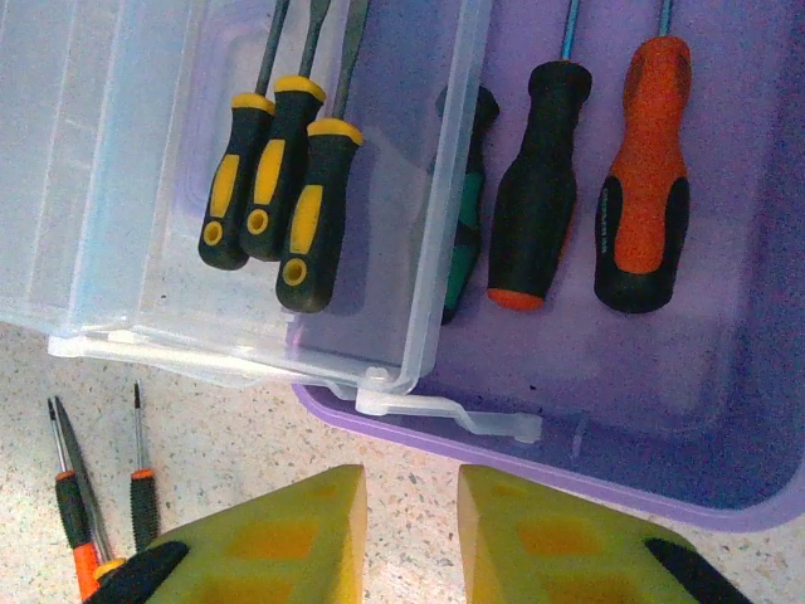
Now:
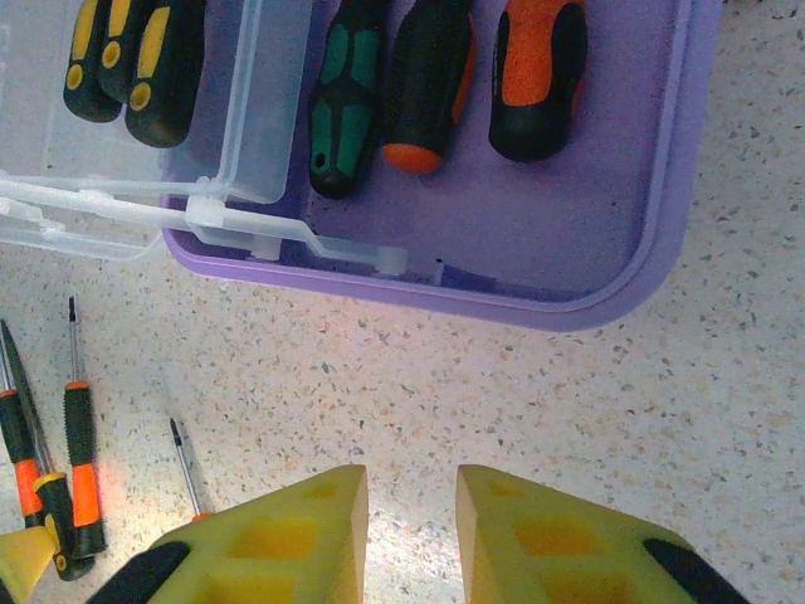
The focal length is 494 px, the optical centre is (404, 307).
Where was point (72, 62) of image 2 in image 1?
[209, 218]
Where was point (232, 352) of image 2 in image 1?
[311, 454]
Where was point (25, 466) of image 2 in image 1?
[84, 551]
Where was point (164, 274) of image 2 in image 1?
hidden
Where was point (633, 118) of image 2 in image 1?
[727, 275]
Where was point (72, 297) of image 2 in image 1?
[136, 383]
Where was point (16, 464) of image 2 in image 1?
[75, 550]
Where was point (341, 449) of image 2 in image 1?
[429, 560]
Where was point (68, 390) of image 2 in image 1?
[135, 479]
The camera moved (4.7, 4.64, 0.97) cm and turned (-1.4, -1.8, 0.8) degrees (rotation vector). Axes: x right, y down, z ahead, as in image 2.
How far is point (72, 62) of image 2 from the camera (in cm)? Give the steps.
Match in image 1: (209, 218)
Lens distortion: small
Without the rotation = (209, 218) rotated by (1.4, 1.8, -0.8) degrees = (225, 209)
Shift in x = 225 - 72 = 153 px
Pixels from centre = 225 - 404 = -179 px
Depth = (focal length × move right - pixels from centre × move ahead) / shift = (494 × 4.7 - (-179) × 0.97) / 153 = (2321.8 - (-173.63)) / 153 = 2495.43 / 153 = 16.3 cm
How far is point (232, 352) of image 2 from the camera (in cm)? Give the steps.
Match in image 1: (311, 454)
Lens distortion: small
Without the rotation = (311, 454) rotated by (1.4, 1.8, -0.8) degrees = (330, 441)
Shift in x = 330 - 232 = 98 px
Pixels from centre = 330 - 404 = -74 px
Depth = (focal length × move right - pixels from centre × move ahead) / shift = (494 × 4.7 - (-74) × 0.97) / 98 = (2321.8 - (-71.78)) / 98 = 2393.58 / 98 = 24.4 cm
